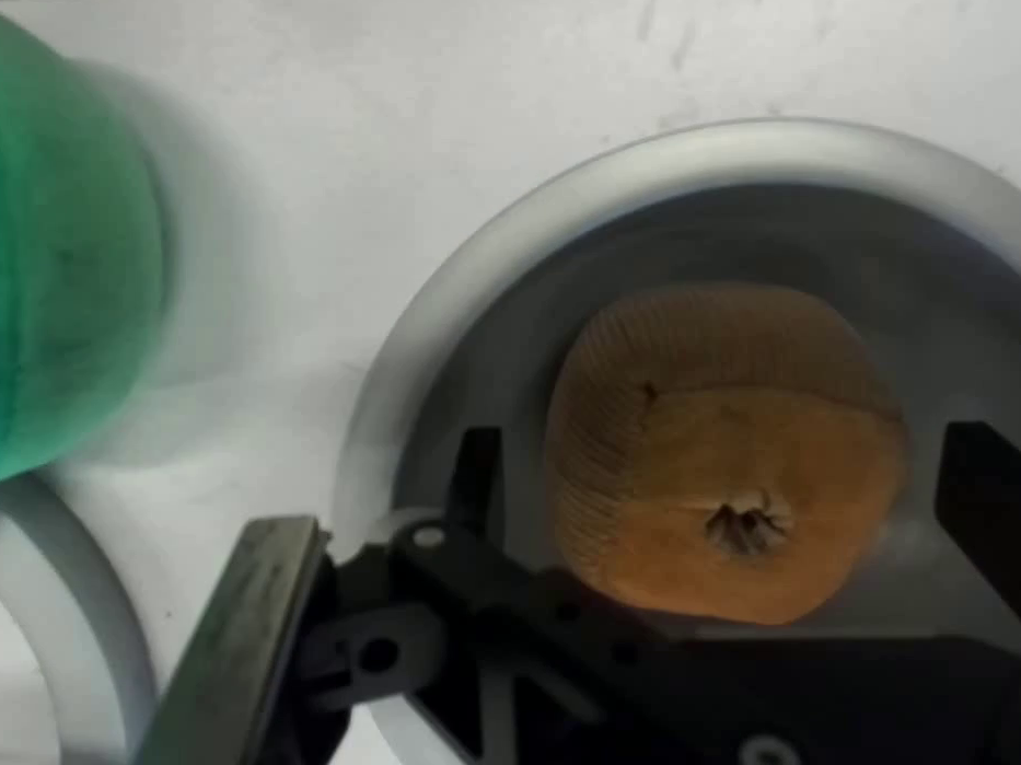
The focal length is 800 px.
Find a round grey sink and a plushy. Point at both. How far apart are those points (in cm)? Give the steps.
Round grey sink: at (789, 151), depth ≈ 13.8 cm
Plushy: at (722, 471), depth ≈ 13.8 cm
Difference across the image ≈ 5.6 cm
Depth difference = 13.8 - 13.8 = 0.0 cm
Total distance = sqrt(difference across the image^2 + depth difference^2) = sqrt(5.6^2 + 0.0^2) = 5.6 cm
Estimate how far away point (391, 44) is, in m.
0.137
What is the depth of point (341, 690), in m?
0.111
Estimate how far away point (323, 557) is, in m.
0.110
